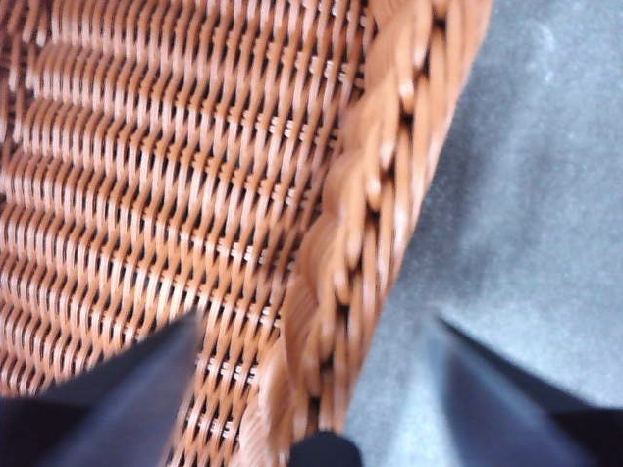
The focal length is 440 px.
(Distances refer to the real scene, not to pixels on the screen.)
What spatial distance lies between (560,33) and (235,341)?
0.15 metres

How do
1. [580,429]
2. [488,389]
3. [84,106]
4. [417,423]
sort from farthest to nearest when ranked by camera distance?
[84,106] > [417,423] > [488,389] > [580,429]

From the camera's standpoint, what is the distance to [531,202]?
0.14 m

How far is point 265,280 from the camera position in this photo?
15.8 centimetres

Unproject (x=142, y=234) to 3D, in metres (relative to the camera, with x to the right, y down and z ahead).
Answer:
(-0.065, 0.001, 0.173)

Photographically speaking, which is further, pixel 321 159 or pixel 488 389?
pixel 321 159

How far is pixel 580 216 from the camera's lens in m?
0.13

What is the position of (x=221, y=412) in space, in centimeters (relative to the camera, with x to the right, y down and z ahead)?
(-3.4, 6.7, 16.7)

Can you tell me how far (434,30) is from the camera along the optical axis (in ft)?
0.31

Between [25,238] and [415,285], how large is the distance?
0.16 m

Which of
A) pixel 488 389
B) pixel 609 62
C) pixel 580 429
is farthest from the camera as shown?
pixel 609 62

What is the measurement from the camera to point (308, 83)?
0.488 feet

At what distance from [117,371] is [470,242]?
107 millimetres

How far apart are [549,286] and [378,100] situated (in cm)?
8.3

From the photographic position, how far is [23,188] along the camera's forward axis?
18.9 cm

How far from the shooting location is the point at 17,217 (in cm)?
19.1

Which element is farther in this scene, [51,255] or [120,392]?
[51,255]

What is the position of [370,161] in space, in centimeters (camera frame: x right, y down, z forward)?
(1.4, -1.7, 10.2)

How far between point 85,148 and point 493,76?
0.498ft

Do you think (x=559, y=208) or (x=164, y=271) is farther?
(x=164, y=271)

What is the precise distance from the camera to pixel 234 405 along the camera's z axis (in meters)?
0.17

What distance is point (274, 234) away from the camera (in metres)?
0.16

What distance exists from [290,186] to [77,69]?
0.329 feet
